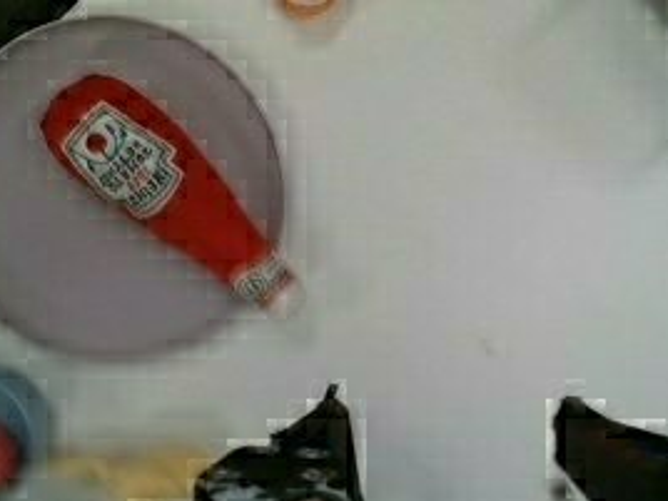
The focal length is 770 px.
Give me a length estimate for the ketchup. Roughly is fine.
Roughly 218 millimetres.
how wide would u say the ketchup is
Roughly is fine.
64 millimetres wide.
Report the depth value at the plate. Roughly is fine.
Estimated at 562 millimetres.
